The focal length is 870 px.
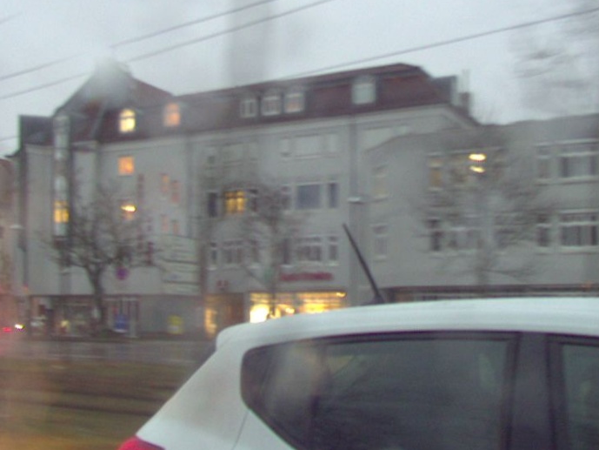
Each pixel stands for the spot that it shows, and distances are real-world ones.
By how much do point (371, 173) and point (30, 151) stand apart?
2728 cm

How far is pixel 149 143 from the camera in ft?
201

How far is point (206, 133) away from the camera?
59199 mm

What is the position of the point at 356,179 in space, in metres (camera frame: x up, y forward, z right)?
(2.67, 54.04, 3.53)

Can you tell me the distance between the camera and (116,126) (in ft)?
207

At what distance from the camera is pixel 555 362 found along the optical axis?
2.01 metres

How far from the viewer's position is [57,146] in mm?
63263

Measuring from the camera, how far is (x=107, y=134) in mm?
64365

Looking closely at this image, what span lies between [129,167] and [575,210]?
113ft

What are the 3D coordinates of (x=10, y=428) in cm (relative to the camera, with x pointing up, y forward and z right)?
(-228, 973, -332)

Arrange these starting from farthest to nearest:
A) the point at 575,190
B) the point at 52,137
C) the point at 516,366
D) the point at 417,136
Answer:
1. the point at 52,137
2. the point at 417,136
3. the point at 575,190
4. the point at 516,366

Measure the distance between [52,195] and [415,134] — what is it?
27.0 m

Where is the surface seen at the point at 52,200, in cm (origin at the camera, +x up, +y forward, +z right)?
(168, 6299, -1802)

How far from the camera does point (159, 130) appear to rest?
62112 mm

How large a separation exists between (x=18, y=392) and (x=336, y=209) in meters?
40.0

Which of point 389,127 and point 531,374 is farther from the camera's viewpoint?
point 389,127

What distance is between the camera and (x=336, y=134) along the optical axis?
5495cm

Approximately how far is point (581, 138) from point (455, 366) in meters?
43.1

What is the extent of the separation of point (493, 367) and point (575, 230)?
42.7 meters

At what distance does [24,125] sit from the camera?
6562cm

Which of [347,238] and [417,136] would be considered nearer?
[417,136]

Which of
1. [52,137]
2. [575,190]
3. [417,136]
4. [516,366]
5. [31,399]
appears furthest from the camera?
[52,137]
